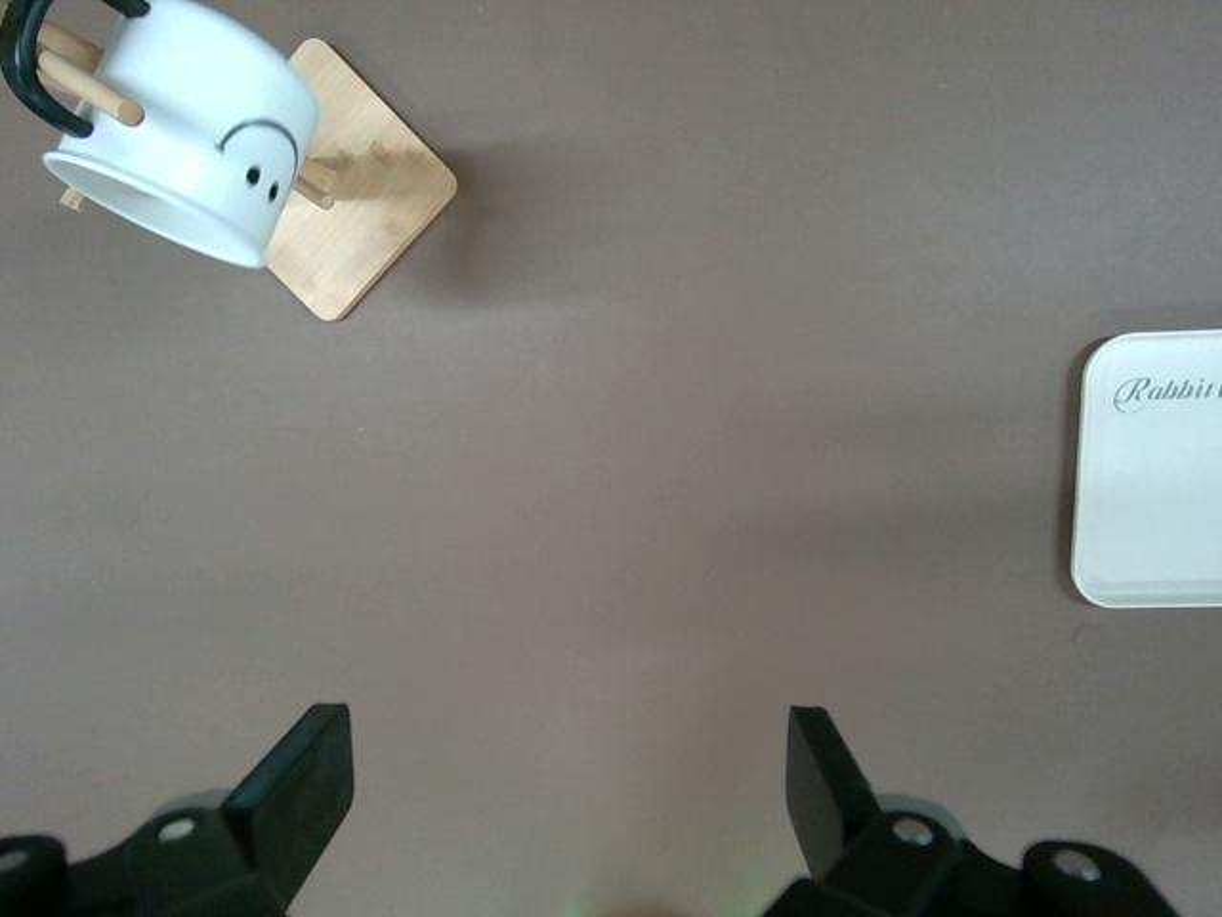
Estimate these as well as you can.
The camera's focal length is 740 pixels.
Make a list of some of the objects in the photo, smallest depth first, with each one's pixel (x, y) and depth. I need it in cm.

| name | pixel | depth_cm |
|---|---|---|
| white mug | [218, 149] | 31.7 |
| wooden mug rack | [367, 186] | 58.1 |
| white plastic tray | [1148, 533] | 58.8 |

